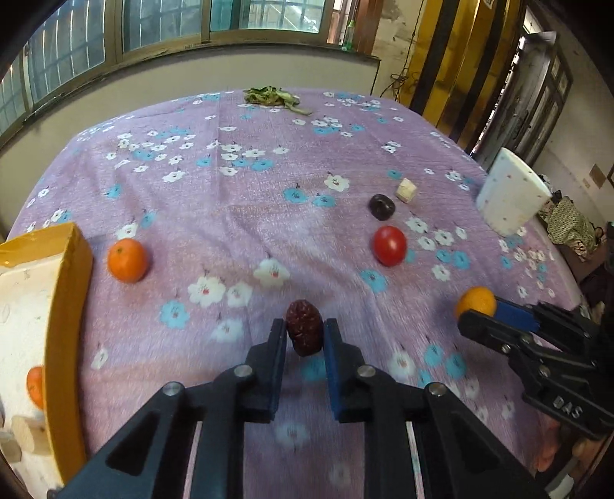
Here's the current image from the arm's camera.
[INFO] the point at <393, 316>/the point at <256, 405> farther from lens: The point at <393, 316>.
[INFO] the point at <172, 140> distance from viewpoint: 27.5 centimetres.
[INFO] farther one between the point at <353, 156> and the point at <317, 341>: The point at <353, 156>.
